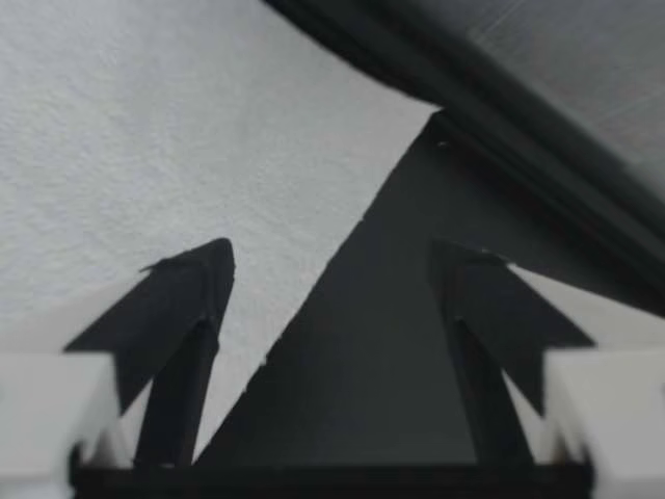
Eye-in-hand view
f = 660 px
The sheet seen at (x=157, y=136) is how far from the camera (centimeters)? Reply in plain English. Estimated at 22.7 cm.
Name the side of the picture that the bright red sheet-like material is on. The sheet-like material is whitish-grey rather than bright red, and it's on the left side.
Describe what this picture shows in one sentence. A black and white gripper's two fingers are held over a pale, slightly textured sheet-like material lying against a dark surface, with a dark bar or edge crossing the upper right.
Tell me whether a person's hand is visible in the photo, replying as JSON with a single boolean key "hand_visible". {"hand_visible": false}
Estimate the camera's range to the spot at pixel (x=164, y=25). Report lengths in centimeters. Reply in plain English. 23.5 cm or so.
